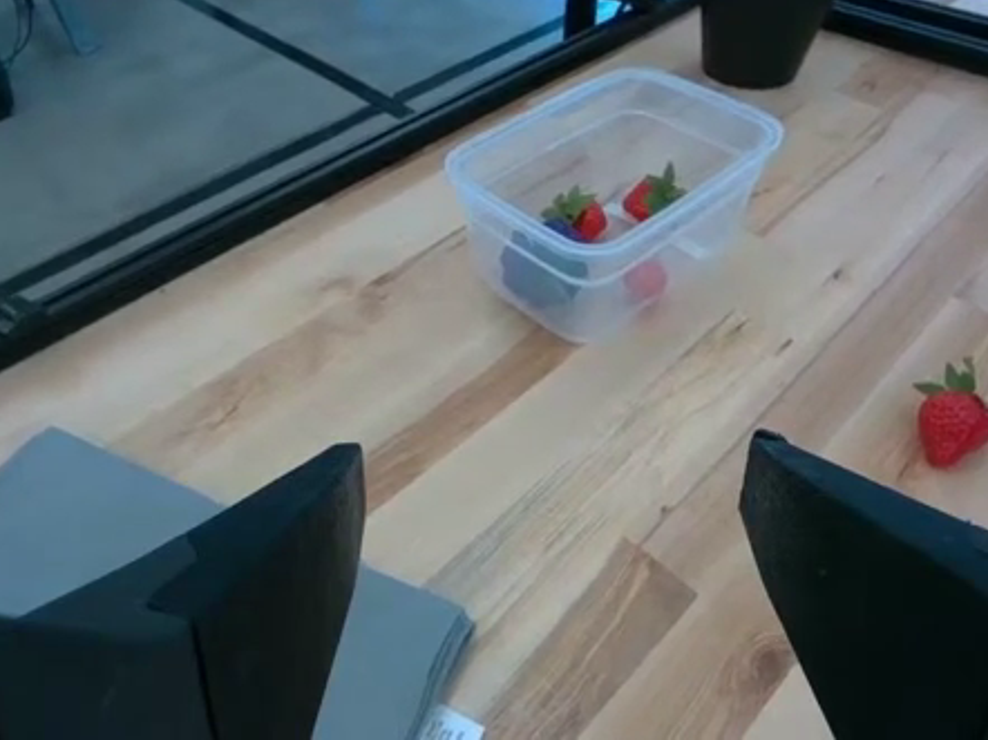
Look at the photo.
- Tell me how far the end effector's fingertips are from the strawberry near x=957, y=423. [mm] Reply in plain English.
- The fingertips are 314 millimeters from the strawberry near x=957, y=423.
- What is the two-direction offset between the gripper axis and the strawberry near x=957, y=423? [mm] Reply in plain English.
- To line the gripper up with the strawberry near x=957, y=423 in its own frame, it should move 214 millimeters to the right and 95 millimeters down.
